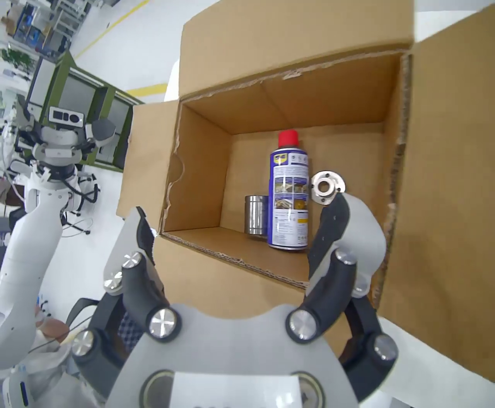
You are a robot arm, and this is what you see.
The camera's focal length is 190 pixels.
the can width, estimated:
2.5 inches
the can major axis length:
7.7 inches
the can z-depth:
11.2 inches
